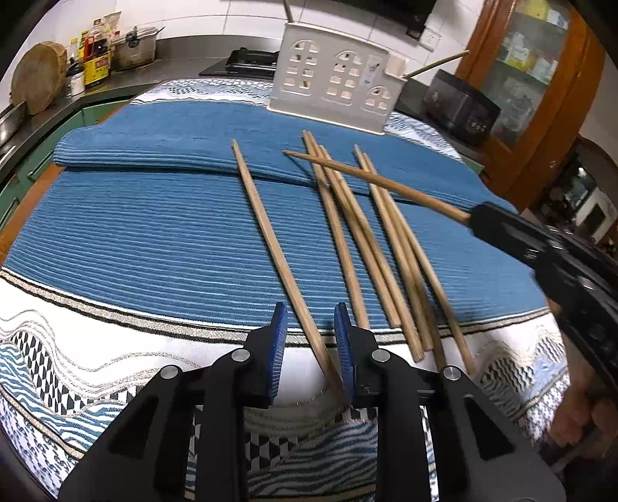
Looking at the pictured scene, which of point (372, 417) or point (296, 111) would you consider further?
point (296, 111)

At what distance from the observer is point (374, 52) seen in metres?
0.231

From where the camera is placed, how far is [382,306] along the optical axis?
0.513 feet

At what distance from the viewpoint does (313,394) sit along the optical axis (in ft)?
0.363

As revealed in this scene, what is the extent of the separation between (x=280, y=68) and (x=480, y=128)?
84.5cm

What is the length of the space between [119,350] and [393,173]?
0.306m

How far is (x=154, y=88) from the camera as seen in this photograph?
0.318m

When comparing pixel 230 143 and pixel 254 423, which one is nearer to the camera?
pixel 254 423

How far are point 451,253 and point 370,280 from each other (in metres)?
0.113

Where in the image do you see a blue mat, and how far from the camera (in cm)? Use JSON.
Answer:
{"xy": [155, 232], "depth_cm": 14.7}

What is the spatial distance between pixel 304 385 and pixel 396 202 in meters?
0.200

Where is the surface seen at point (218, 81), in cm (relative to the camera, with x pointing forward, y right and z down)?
(37.2, -19.2, -34.5)

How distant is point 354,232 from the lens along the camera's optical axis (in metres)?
0.185

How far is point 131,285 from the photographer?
0.119 meters

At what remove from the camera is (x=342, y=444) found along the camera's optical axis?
0.307 feet

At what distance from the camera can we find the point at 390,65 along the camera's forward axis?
274 millimetres

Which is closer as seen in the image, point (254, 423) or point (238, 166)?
point (254, 423)

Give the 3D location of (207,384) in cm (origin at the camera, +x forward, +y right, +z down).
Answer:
(6.1, -3.3, 4.2)
